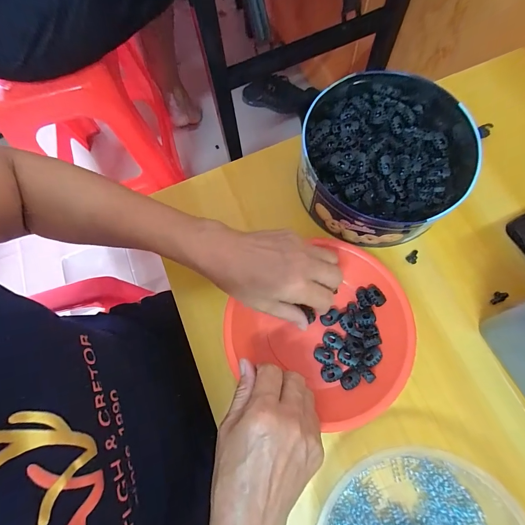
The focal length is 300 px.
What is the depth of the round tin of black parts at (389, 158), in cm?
36.4
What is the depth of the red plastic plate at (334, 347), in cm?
32.8
